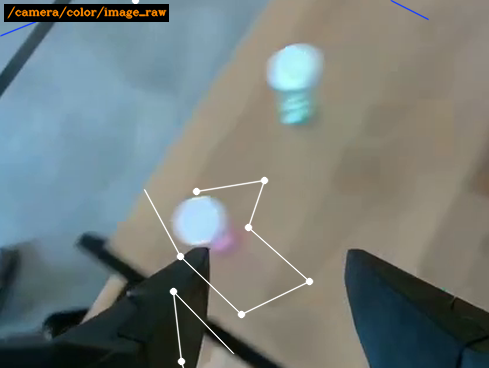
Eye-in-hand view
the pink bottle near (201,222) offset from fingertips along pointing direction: 9.4 centimeters
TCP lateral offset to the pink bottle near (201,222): 3.7 centimeters to the left
